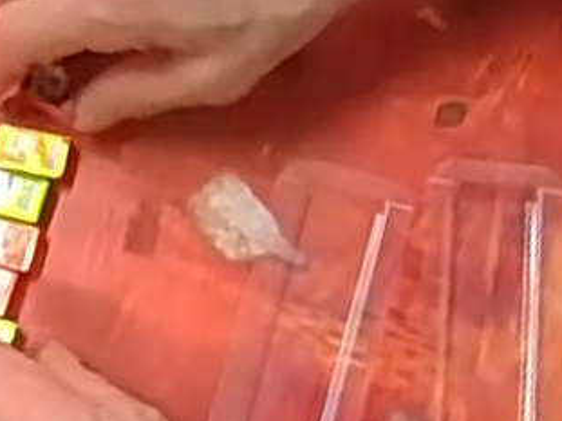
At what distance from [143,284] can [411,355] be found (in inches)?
3.73

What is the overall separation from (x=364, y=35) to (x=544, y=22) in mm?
66

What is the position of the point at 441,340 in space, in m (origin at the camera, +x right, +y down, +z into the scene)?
(0.055, 0.044, 0.415)

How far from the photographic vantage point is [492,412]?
0.41 metres

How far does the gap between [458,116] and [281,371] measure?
11.1 cm

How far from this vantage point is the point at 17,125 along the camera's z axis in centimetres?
42.8

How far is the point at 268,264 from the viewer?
1.382 ft

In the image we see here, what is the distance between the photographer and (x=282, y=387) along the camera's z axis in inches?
16.07

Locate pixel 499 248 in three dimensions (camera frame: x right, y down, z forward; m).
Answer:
(0.076, 0.013, 0.425)

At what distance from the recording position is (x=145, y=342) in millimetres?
412

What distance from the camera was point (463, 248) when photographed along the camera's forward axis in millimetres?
426

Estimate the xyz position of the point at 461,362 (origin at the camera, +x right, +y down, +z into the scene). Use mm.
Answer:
(61, 52, 414)

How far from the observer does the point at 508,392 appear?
0.41 meters

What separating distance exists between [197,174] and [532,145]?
118mm

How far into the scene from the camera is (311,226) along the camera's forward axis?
0.43 metres

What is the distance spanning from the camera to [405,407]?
0.41 metres
